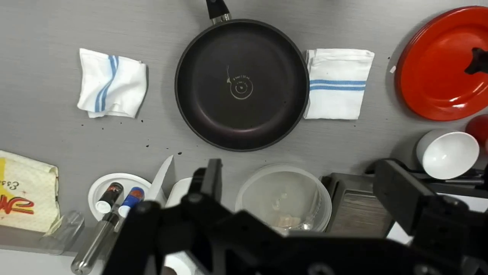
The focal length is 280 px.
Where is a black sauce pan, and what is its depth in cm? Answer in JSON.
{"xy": [241, 114], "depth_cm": 70.1}
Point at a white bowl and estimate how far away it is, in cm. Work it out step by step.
Position in the image: (450, 154)
Opposite edges: (447, 129), (447, 179)
Size in pixels = 179 - 129 = 50 px
Physical size ~ 12.6 cm
Distance from the camera = focal length * physical size / size in pixels = 280 * 12.6 / 50 = 70.6 cm
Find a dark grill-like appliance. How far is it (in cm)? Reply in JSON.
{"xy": [355, 180], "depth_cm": 70.9}
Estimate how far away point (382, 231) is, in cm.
71.5
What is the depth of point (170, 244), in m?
0.11
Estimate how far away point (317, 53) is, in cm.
64.1
